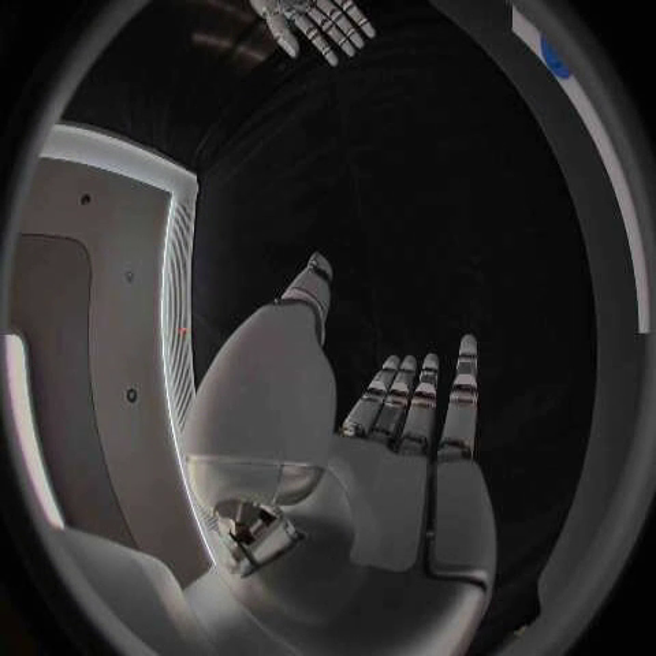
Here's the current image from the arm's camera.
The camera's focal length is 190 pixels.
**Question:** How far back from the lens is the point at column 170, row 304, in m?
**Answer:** approx. 1.056 metres

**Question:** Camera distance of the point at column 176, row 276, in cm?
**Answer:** approx. 107.0 centimetres

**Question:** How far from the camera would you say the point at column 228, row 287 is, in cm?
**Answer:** approx. 88.8 centimetres

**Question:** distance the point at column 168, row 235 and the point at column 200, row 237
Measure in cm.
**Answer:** approx. 26.2 centimetres

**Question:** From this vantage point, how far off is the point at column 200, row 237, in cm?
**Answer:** approx. 104.6 centimetres

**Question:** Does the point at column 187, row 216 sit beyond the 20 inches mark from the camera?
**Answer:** yes

